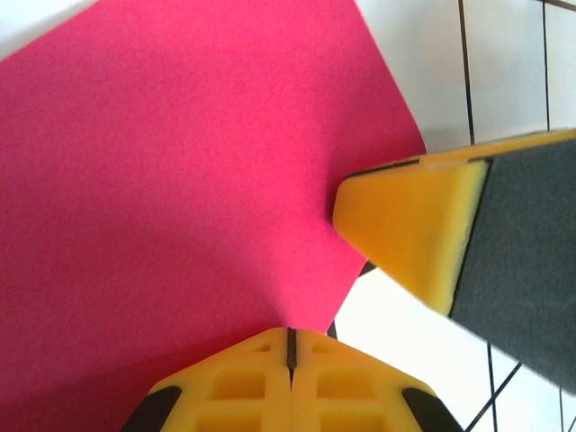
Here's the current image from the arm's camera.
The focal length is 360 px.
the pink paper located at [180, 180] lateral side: left
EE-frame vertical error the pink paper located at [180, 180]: up: 0.045 m
